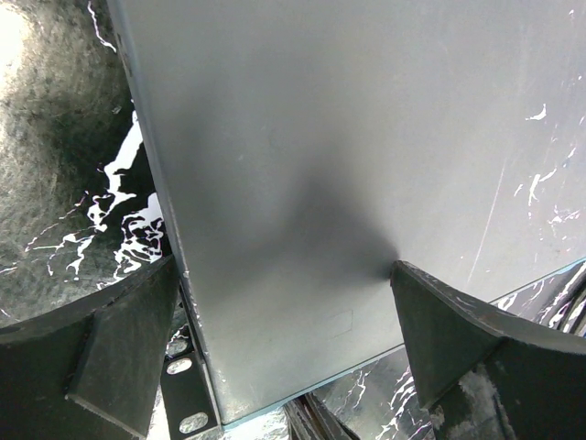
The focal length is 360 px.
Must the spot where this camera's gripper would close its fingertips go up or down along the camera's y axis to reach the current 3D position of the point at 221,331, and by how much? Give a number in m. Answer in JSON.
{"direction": "down", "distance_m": 0.018}

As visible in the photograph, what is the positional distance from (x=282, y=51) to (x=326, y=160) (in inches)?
1.33

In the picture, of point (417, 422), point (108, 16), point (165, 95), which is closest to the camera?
point (165, 95)

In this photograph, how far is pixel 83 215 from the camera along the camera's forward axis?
0.416 ft

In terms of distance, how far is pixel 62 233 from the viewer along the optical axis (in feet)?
0.414

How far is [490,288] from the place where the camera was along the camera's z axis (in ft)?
0.626

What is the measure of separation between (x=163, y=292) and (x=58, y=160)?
55 mm

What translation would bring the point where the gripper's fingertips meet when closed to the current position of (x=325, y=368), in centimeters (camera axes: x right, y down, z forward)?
(1.6, 4.5, 0.9)

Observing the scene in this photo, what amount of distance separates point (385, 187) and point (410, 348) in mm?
57

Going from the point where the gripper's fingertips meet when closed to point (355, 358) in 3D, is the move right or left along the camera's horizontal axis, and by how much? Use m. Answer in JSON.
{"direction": "right", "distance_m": 0.030}

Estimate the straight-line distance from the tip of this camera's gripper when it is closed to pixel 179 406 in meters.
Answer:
0.076

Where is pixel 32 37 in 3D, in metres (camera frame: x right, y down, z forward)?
(-0.074, -0.052, 0.100)

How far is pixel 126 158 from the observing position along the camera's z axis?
0.408ft

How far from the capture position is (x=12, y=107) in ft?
0.343

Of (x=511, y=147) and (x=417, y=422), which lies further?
(x=417, y=422)

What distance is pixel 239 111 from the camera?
3.62 inches

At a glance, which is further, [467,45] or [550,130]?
[550,130]

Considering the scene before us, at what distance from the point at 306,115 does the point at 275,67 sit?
0.016m

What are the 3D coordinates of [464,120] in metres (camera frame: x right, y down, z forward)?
(0.061, -0.037, 0.128)

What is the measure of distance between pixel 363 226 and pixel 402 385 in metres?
0.221

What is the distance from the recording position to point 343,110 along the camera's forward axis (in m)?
0.105

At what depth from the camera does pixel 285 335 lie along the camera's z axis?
0.137 meters

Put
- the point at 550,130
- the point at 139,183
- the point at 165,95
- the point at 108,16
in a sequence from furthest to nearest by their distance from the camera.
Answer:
1. the point at 550,130
2. the point at 139,183
3. the point at 108,16
4. the point at 165,95

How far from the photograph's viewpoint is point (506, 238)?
176 millimetres

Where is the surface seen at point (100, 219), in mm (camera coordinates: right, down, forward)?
(-71, -1, 130)

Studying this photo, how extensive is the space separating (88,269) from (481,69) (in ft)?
0.525

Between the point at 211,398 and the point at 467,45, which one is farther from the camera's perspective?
the point at 211,398
